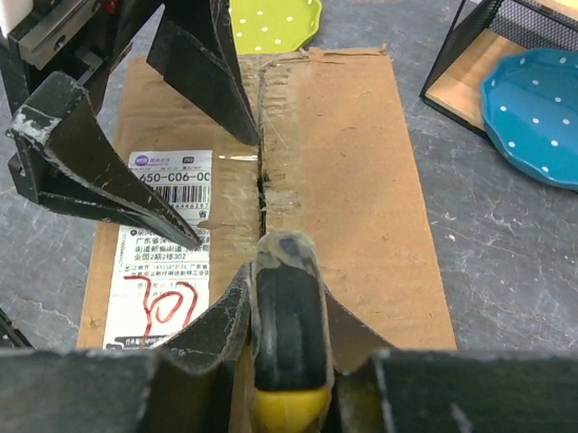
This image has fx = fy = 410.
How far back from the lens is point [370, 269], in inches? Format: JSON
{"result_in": 8.6}
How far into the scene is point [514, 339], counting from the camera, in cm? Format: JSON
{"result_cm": 38.5}
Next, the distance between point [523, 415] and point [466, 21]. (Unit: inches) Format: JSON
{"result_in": 19.7}
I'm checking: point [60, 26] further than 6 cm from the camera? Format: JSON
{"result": true}
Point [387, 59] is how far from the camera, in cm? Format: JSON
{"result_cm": 28.6}
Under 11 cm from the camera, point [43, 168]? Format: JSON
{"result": false}
